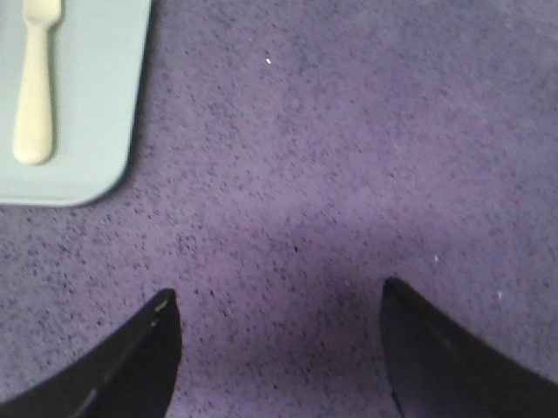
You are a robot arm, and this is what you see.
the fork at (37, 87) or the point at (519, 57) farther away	the point at (519, 57)
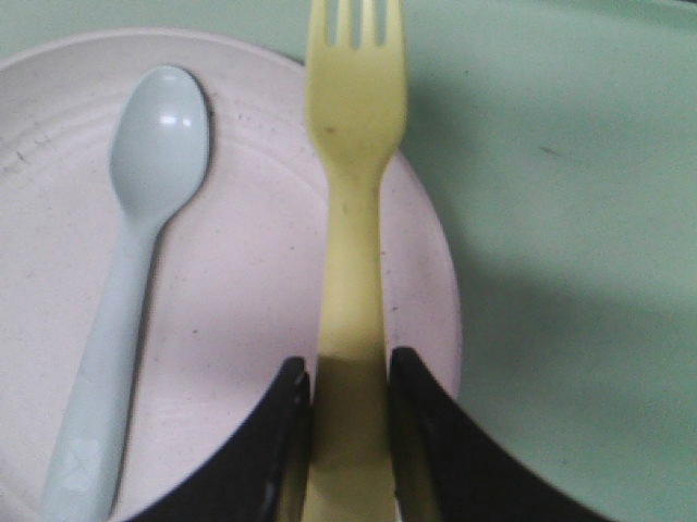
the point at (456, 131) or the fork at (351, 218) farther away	the point at (456, 131)
